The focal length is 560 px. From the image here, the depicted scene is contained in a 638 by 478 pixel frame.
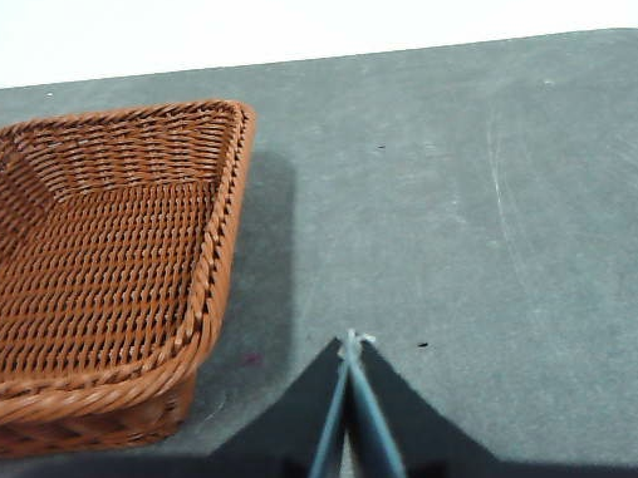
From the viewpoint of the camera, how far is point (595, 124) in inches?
18.83

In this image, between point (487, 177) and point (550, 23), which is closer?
point (487, 177)

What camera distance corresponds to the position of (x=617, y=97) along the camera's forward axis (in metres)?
0.52

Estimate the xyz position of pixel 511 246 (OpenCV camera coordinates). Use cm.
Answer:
(12.1, 0.5, 34.9)

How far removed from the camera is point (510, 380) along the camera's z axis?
0.861ft

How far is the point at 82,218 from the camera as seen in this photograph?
0.41m

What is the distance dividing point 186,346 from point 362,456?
13.1cm

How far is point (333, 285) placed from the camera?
33.4 centimetres

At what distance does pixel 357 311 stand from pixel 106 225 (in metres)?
0.20

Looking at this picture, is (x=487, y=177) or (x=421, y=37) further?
(x=421, y=37)

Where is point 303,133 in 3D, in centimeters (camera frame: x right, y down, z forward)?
(-1.4, -9.7, 52.3)

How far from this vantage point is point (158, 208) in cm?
41.5

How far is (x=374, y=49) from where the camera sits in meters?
0.70

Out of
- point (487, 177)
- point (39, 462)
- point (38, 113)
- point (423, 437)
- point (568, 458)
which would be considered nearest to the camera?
point (423, 437)

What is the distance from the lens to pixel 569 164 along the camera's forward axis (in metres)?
0.43

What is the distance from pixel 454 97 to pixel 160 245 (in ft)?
1.10

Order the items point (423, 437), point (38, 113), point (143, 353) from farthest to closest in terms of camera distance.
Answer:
point (38, 113) → point (143, 353) → point (423, 437)

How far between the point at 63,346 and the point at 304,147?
10.37 inches

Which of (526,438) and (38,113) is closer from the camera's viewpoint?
(526,438)

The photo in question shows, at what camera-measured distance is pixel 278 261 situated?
35.8 centimetres

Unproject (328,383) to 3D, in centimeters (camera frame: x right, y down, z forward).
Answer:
(0.2, 2.6, 10.2)

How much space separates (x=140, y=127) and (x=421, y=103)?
273 millimetres

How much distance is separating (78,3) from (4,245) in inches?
15.95
